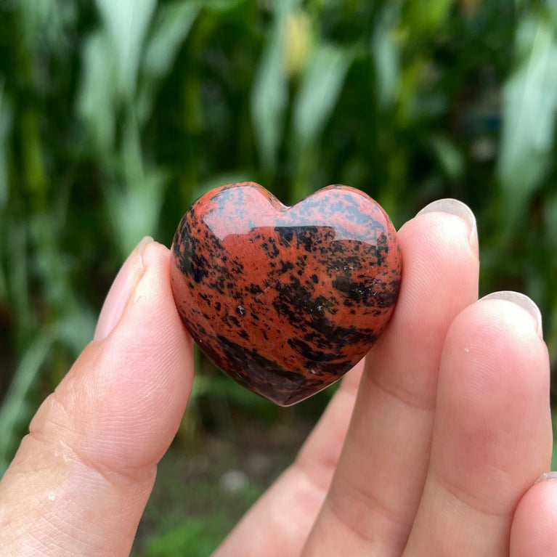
Tell me how far into the scene the mahogany obsidian heart located at x=286, y=285 sits, measured from the camera. Report lengths in cm. Return JSON. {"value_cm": 10.4}
Guess how far point x=78, y=444 is from the lens. Report lengths in cm. Return JSON. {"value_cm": 10.6}
So how far away from us is point x=135, y=409 in this picture (cm)? Return JSON. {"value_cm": 10.7}
If I'm looking through this camera, how far away is point x=419, y=323 (cm)? Return JSON. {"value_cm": 11.1}
Camera-to-point x=269, y=228 range (cm)? Return JSON. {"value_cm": 10.4}
